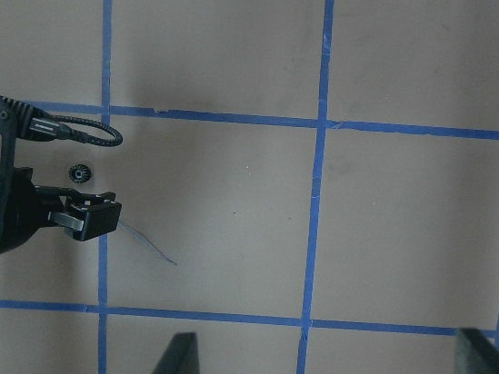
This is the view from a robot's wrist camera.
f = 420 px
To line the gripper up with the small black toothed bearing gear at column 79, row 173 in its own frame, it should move 26 centimetres left and 4 centimetres up.
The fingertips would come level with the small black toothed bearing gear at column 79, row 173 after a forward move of 33 centimetres.
